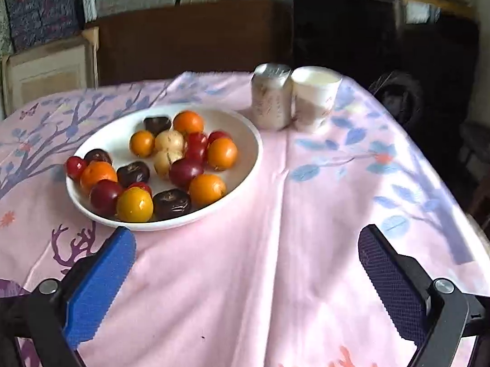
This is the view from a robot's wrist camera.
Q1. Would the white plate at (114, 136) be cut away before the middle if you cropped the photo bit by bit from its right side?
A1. no

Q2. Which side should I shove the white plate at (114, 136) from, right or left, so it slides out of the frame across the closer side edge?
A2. right

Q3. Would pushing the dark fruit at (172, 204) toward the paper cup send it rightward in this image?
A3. yes

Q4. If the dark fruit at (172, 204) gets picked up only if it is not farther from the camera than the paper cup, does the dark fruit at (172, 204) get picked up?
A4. yes

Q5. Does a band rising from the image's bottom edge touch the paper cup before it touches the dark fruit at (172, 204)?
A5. no

